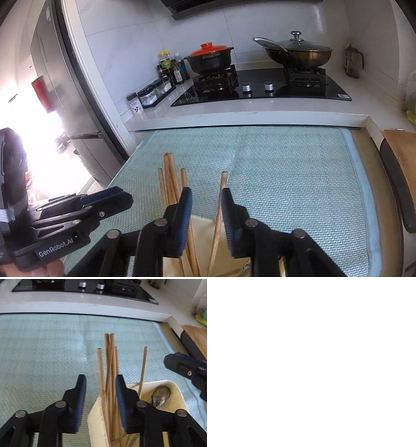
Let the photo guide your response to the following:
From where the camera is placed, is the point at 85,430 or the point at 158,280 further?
the point at 158,280

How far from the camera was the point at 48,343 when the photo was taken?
0.39m

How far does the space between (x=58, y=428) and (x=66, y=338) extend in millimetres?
381

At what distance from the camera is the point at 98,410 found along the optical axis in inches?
7.49

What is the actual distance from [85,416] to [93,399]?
49 mm

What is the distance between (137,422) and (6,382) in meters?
0.33

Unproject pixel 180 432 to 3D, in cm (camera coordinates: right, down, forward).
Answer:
(4.4, 4.2, 6.2)

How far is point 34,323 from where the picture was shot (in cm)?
42.1

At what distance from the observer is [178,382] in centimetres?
41.7

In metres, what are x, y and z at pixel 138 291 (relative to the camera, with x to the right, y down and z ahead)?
(0.215, -0.417, 0.700)

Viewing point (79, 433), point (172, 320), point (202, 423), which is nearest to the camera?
point (79, 433)

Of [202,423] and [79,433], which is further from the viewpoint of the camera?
[202,423]

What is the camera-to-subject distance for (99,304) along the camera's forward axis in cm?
49.5

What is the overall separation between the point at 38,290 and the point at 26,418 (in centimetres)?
57.1

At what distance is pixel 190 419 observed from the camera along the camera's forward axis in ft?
0.23

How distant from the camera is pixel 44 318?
44.7 cm

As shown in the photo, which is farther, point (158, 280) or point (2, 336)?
point (158, 280)

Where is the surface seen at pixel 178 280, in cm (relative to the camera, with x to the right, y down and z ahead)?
(55.0, -57.3, 72.2)

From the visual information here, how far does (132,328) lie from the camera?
1.766 feet

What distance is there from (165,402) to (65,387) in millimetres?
234

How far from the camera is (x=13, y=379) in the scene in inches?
11.35

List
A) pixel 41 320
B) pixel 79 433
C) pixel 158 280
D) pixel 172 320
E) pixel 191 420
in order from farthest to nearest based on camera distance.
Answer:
pixel 158 280 → pixel 172 320 → pixel 41 320 → pixel 79 433 → pixel 191 420

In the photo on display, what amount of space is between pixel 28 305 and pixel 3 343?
0.598 feet
